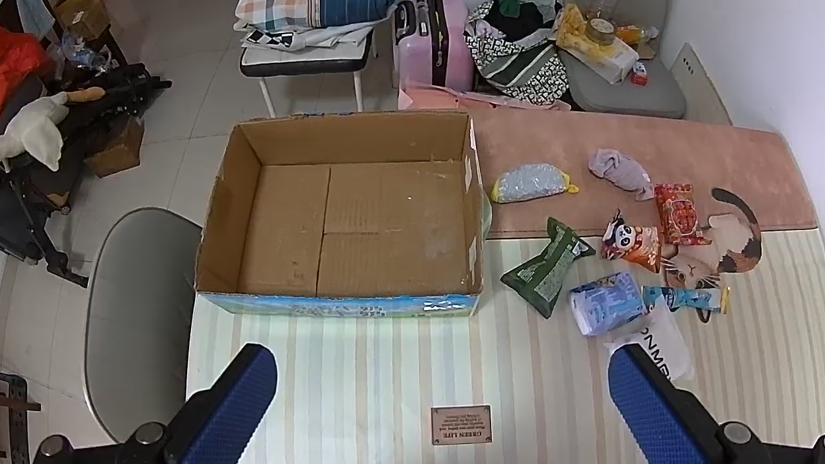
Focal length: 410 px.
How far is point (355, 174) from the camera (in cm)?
60.6
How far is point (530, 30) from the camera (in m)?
1.202
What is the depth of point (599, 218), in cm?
60.0
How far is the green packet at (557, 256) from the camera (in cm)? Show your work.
Physical size ≈ 11.3 cm
Edge pixels: (524, 299), (575, 233)
Size in the image = sqrt((575 - 524)^2 + (299 - 233)^2) = 83 px
Depth = focal length * physical size / size in the image = 410 * 11.3 / 83 = 55.8 cm
